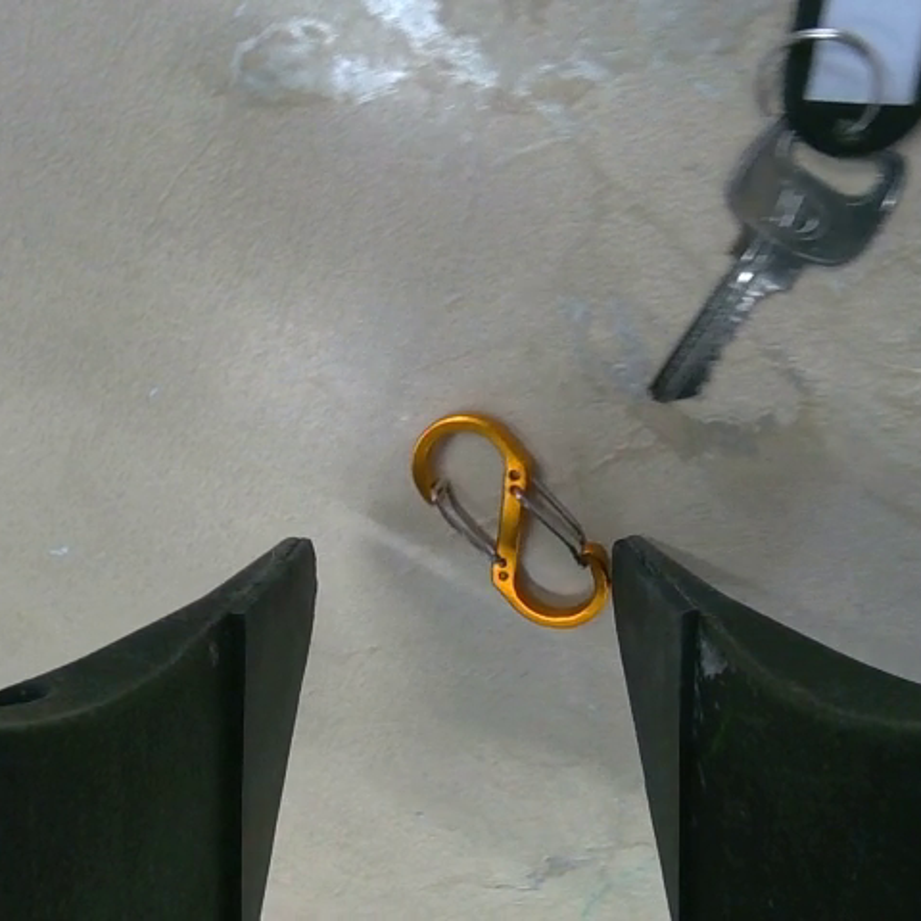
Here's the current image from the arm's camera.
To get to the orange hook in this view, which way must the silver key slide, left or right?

left

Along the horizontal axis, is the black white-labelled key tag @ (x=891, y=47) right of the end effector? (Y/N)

Y

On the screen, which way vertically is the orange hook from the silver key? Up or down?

down

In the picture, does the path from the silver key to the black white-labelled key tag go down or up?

up

